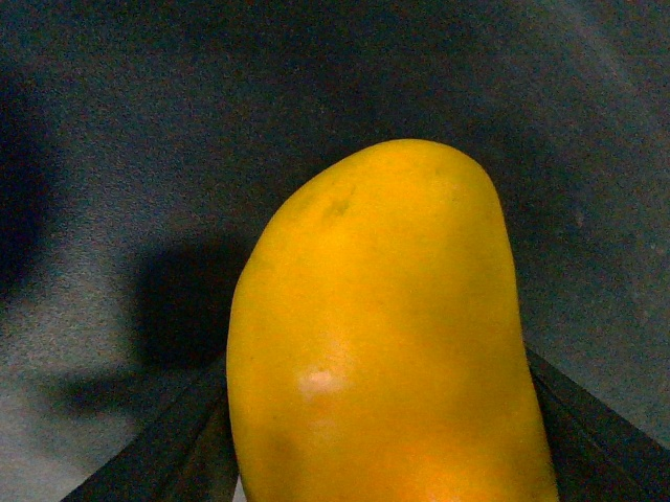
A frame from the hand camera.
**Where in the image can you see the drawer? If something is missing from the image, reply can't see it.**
can't see it

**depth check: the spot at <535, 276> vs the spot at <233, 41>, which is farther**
That would be the spot at <535, 276>.

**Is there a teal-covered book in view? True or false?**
false

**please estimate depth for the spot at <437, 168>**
The depth is 0.077 meters.

